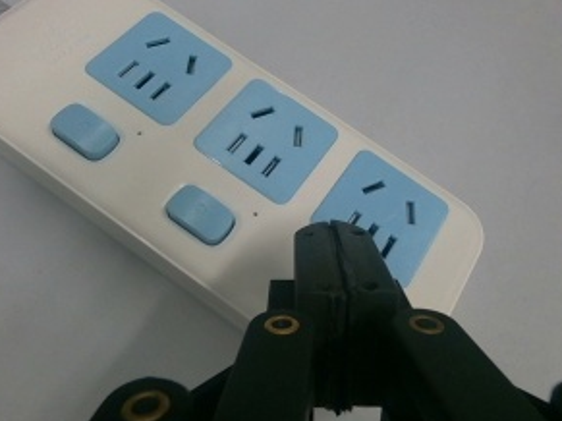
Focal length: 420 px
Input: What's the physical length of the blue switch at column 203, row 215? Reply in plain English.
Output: Estimated 1.8 centimeters.
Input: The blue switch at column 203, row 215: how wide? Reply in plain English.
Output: My estimate is 1.2 centimeters.
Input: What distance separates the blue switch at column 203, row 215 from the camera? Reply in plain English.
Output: Looks like 11.9 centimeters.
